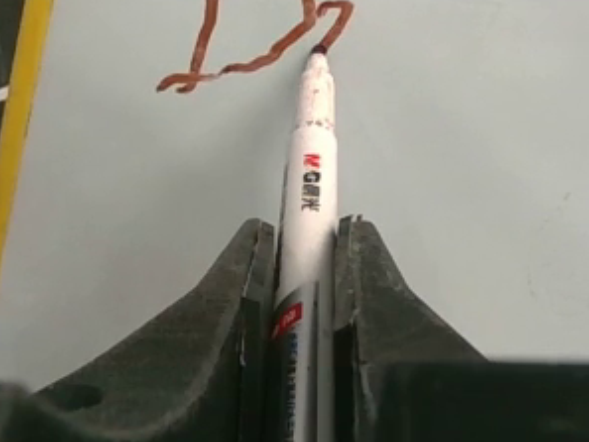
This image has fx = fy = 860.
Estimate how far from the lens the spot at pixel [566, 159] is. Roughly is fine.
approximately 20 cm
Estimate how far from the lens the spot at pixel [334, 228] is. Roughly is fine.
approximately 14 cm
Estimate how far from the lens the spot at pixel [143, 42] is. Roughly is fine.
approximately 19 cm
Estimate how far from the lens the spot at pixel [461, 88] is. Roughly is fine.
approximately 19 cm
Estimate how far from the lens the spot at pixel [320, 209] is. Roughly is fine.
approximately 14 cm
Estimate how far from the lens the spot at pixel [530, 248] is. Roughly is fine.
approximately 21 cm
